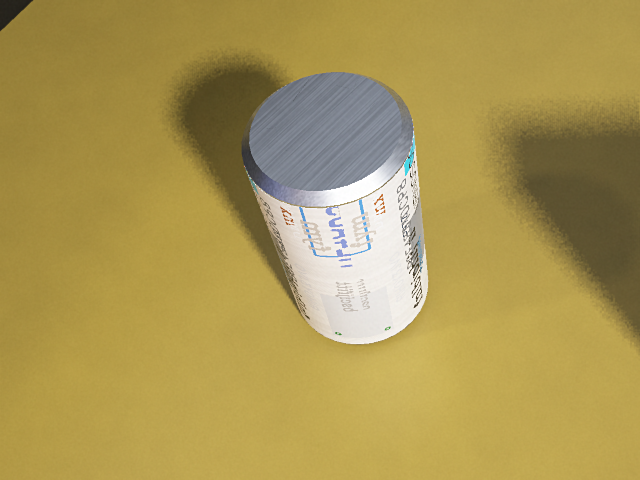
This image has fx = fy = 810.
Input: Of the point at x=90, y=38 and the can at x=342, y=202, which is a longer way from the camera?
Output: The point at x=90, y=38
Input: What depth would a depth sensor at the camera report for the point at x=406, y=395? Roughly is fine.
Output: Approx. 370 mm
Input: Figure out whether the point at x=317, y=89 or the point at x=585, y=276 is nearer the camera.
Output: The point at x=317, y=89
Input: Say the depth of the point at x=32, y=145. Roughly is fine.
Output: Approx. 496 mm
